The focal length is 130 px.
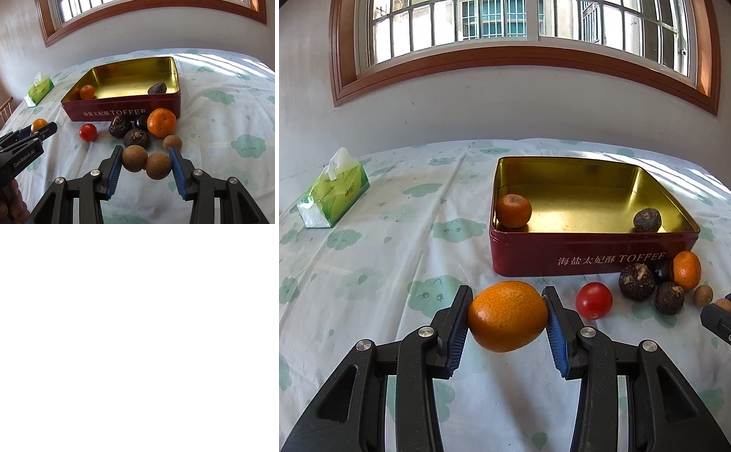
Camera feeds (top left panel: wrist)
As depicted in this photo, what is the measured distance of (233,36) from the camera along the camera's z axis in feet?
1.434

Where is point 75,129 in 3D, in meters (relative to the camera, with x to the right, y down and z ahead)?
(-0.126, 0.034, 0.229)

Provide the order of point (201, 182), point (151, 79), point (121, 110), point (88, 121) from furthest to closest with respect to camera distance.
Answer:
point (151, 79), point (88, 121), point (121, 110), point (201, 182)

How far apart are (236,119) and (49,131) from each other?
1.004 feet

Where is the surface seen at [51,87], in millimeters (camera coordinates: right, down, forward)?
(-383, -109, 455)

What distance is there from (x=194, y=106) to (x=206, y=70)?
177 millimetres

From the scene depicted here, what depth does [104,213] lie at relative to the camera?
0.109 m

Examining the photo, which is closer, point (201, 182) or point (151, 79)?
point (201, 182)

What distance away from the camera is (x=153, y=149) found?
166 millimetres

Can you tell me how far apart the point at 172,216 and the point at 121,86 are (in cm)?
29.4

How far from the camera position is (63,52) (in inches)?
29.07

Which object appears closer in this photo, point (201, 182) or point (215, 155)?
point (201, 182)

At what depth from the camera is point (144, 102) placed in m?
0.185

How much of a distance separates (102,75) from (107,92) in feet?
0.306

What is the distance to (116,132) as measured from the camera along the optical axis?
0.184 metres

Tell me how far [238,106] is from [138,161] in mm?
223

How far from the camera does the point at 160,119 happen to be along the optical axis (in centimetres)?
16.3

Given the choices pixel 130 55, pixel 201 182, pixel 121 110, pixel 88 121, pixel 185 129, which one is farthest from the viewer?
pixel 130 55

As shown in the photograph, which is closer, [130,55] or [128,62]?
[128,62]

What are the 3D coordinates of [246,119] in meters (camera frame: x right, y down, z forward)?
(0.194, 0.011, 0.159)

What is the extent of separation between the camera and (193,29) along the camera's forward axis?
0.499m

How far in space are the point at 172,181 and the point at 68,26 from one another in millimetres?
943

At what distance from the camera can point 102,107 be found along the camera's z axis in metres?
0.206
